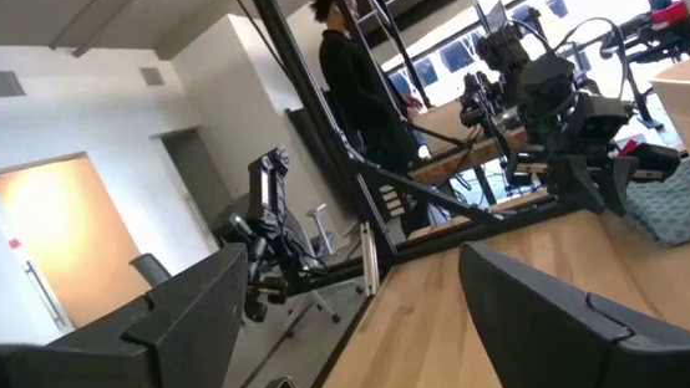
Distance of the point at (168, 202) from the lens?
408.6 centimetres
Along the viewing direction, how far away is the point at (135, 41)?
416.1 centimetres
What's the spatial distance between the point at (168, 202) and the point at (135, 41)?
174.3 centimetres
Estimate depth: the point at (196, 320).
7.1 centimetres
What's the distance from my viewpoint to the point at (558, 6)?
425.0 centimetres
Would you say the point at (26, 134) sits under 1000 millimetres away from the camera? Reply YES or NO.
NO
